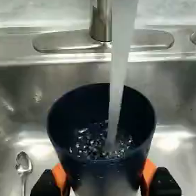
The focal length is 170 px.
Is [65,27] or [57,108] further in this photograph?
[65,27]

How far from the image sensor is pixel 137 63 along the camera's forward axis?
317 millimetres

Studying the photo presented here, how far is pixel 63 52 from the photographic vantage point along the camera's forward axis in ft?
1.053

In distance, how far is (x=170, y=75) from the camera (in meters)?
0.333

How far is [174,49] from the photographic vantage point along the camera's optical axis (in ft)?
1.077

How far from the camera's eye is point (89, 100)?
163 millimetres

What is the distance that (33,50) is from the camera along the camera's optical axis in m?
0.331

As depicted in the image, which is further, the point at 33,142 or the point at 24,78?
the point at 33,142

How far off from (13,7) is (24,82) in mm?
150

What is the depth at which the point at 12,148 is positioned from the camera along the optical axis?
389mm

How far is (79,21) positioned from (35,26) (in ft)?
0.292

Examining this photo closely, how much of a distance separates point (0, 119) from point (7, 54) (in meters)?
0.133

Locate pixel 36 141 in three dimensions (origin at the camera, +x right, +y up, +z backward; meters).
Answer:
(-0.154, -0.109, -0.408)

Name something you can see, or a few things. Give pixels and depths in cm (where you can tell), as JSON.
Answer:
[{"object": "dark cup", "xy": [100, 174]}, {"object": "spoon", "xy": [23, 166], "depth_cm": 36.7}]

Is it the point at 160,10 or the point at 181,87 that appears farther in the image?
the point at 160,10

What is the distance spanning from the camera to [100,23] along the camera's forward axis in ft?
0.968

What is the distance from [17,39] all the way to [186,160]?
0.457 m

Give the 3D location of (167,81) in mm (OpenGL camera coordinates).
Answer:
(140, 32, -341)
